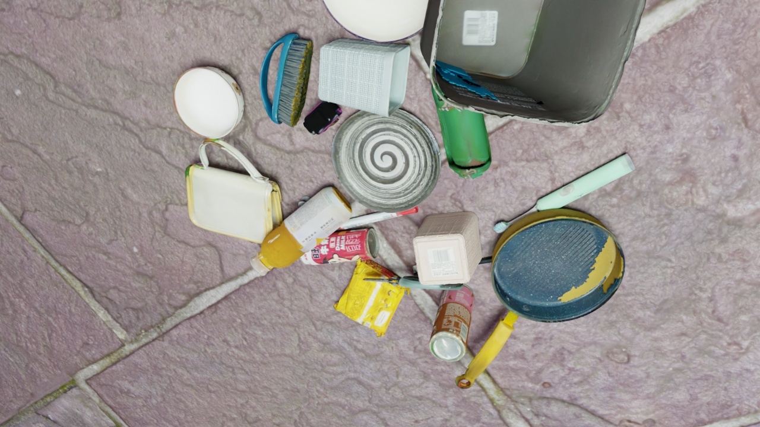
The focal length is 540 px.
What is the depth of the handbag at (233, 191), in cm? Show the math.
Edges: (228, 143), (228, 235)
Physical size parallel to the image plane ≈ 15.9 cm
Size in pixels = 235 − 143 = 92 px
Distance = focal length × physical size / size in pixels = 540 × 15.9 / 92 = 93.3 cm
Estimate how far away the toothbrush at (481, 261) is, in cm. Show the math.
Edges: (412, 270), (492, 260)
Physical size parallel to the image plane ≈ 13.5 cm
Size in pixels = √((492 − 412)² + (270 − 260)²) = 81 px
Distance = focal length × physical size / size in pixels = 540 × 13.5 / 81 = 90.0 cm
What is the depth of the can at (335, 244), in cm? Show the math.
Edges: (300, 257), (378, 250)
Physical size parallel to the image plane ≈ 13.6 cm
Size in pixels = √((378 − 300)² + (257 − 250)²) = 78 px
Distance = focal length × physical size / size in pixels = 540 × 13.6 / 78 = 94.2 cm
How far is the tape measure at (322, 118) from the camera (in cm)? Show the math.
Edges: (336, 104), (308, 131)
Physical size parallel to the image plane ≈ 6.1 cm
Size in pixels = √((336 − 308)² + (131 − 104)²) = 39 px
Distance = focal length × physical size / size in pixels = 540 × 6.1 / 39 = 84.5 cm
